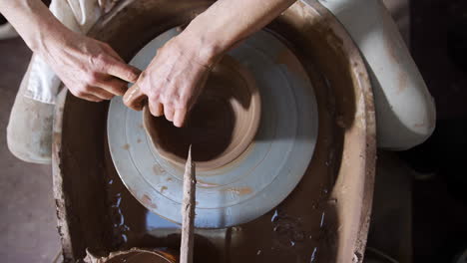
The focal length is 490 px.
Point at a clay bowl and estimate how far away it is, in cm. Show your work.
Location: (212, 121)
Edges: (165, 158), (254, 84)
Size in pixels = √((254 − 165)² + (158 − 84)²) = 116 px
Actual size ≈ 16.5 cm
Depth = focal length × actual size / size in pixels = 490 × 16.5 / 116 = 69.7 cm
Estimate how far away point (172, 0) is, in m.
0.71
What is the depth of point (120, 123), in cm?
70.7
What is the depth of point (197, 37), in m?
0.57
